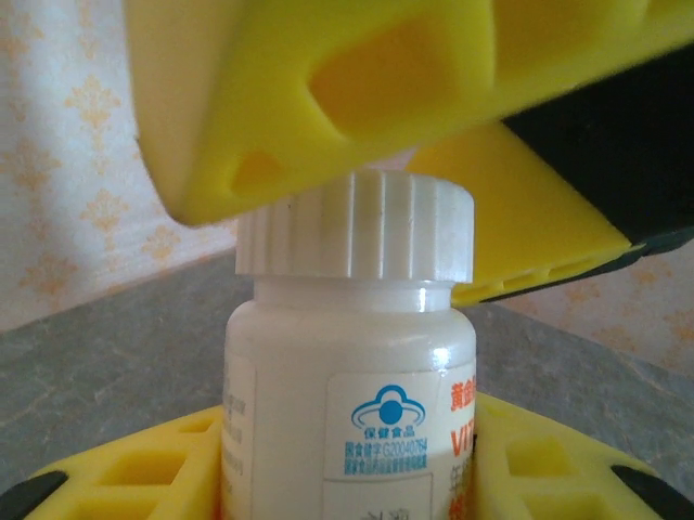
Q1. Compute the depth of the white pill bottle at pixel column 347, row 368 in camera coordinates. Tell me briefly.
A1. About 2.2 in from the camera.

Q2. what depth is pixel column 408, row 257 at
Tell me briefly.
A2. 2.3 in.

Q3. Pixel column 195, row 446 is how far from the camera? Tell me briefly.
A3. 2.7 in or so.

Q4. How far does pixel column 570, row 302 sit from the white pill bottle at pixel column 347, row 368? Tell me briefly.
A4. approx 27.5 in

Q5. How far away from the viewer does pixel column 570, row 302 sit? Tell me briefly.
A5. Around 25.8 in.

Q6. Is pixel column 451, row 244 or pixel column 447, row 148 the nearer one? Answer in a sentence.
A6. It's pixel column 451, row 244.

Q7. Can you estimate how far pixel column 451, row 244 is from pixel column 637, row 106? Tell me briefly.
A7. Around 2.6 in, point to point.

